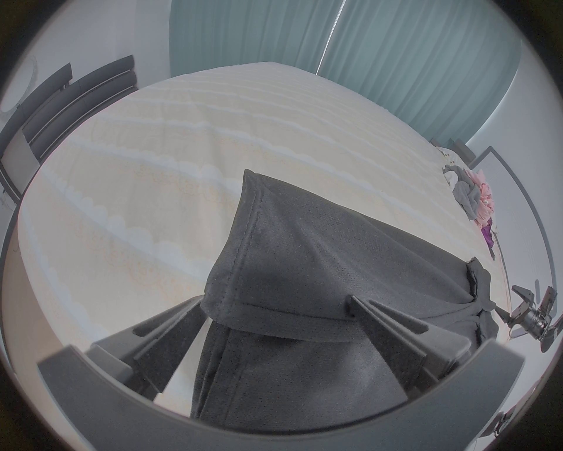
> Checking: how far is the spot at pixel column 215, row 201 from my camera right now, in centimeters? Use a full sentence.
Relative to the camera, the spot at pixel column 215, row 201 sits at a depth of 11.6 cm.
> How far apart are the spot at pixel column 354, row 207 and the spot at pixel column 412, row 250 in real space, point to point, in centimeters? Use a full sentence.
The direct distance between the spot at pixel column 354, row 207 and the spot at pixel column 412, row 250 works out to 8.9 cm.
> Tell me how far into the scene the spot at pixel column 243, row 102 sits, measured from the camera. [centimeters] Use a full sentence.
From where the picture was taken, the spot at pixel column 243, row 102 is about 22.6 cm away.
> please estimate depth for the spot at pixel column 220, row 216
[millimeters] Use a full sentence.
The range from the camera to the spot at pixel column 220, row 216 is 111 mm.
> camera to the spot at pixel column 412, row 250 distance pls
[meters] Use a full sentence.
Relative to the camera, the spot at pixel column 412, row 250 sits at a depth of 0.140 m.
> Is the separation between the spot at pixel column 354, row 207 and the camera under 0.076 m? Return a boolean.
false
